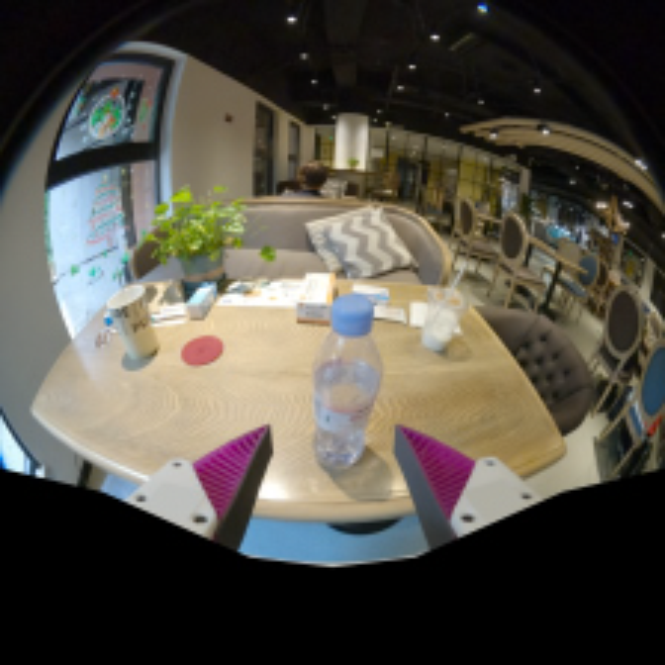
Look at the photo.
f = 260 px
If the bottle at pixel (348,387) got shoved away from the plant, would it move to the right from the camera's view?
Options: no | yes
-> yes
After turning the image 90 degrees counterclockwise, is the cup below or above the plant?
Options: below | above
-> above
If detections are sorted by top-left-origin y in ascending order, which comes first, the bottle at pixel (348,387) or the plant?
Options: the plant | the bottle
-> the plant
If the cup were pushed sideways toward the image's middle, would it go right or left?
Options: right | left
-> left
